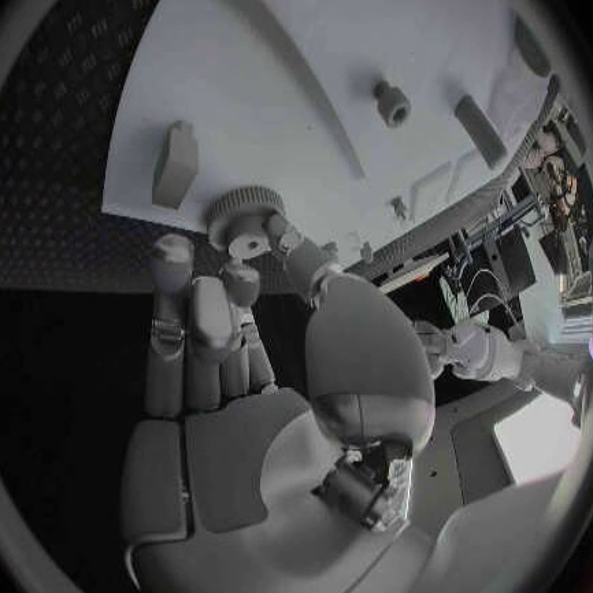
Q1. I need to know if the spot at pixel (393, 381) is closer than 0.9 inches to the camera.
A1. No

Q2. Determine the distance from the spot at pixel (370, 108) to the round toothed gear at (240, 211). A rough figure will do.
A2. Best guess: 3 inches.

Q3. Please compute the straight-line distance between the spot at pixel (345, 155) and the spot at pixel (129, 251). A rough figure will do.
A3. Somewhere around 7 inches.

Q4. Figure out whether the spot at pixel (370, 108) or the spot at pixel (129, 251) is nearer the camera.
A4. It looks like the spot at pixel (370, 108) is nearer.

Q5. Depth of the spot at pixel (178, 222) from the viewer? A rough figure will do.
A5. Maybe 4 inches.

